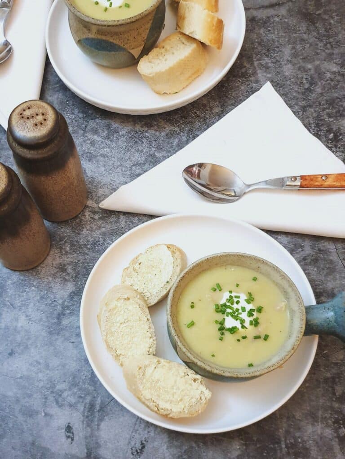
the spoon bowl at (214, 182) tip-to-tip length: 6.4 cm
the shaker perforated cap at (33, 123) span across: 4.5 cm
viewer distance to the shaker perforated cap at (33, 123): 66.5 cm
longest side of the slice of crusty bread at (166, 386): 7.7 cm
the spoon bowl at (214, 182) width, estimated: 3.5 cm
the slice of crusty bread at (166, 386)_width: 4.5 cm
